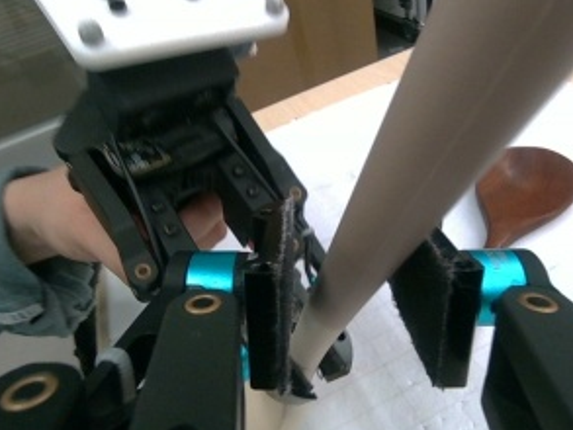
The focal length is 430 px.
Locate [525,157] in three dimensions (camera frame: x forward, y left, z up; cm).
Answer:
(34.7, -19.9, 4.8)

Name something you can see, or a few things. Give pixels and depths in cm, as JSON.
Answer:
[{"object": "brown bowl", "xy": [527, 190], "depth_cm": 32.3}]

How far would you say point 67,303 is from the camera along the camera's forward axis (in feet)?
0.890

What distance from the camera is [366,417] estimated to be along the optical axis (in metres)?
0.240

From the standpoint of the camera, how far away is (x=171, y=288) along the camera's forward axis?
82 mm

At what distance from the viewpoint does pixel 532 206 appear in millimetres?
308

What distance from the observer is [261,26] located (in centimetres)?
12.4

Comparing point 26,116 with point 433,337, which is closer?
point 433,337

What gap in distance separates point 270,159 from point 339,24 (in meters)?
1.807

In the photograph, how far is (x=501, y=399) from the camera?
0.227 feet

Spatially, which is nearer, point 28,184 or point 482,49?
point 482,49

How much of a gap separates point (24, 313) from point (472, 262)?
0.255 meters

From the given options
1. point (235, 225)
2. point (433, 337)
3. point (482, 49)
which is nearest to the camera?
point (482, 49)

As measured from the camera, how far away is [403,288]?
9.2cm

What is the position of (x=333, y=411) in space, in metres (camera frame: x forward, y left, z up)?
(0.247, -0.028, -0.115)

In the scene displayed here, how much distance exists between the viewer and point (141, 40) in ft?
0.359

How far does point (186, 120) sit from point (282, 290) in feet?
0.324

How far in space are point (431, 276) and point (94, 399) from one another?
5.9 cm
